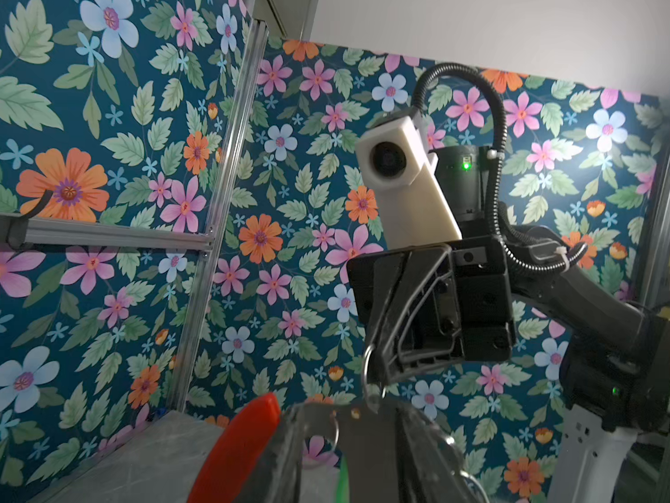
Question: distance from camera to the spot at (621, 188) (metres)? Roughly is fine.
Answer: 0.65 metres

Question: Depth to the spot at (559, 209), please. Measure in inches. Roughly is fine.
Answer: 27 inches

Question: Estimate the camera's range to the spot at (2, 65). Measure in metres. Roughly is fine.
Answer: 0.35 metres

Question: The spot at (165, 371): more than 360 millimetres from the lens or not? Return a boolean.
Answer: True

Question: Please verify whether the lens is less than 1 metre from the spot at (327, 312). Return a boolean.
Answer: True

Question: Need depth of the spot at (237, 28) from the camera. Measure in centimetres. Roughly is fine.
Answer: 73 centimetres

